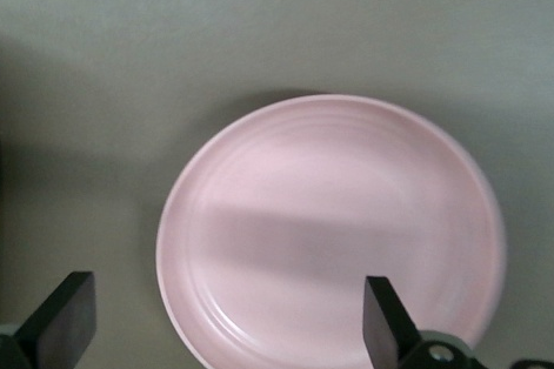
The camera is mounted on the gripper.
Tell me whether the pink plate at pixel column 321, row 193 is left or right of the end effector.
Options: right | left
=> right
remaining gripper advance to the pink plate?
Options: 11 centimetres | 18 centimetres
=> 11 centimetres
